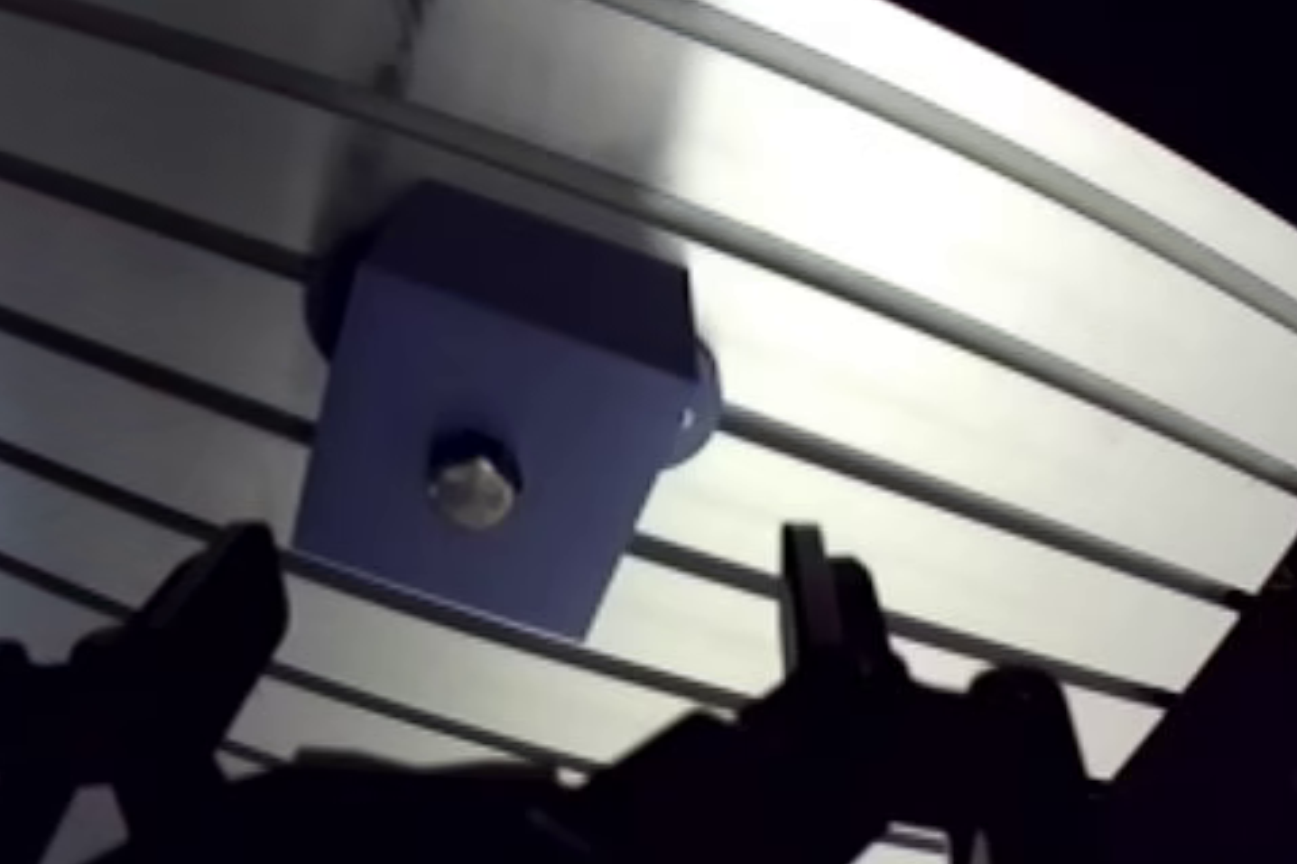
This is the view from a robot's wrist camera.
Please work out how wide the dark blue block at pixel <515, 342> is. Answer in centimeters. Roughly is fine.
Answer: Approximately 7 cm
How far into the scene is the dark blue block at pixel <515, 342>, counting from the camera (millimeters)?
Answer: Approximately 207 mm
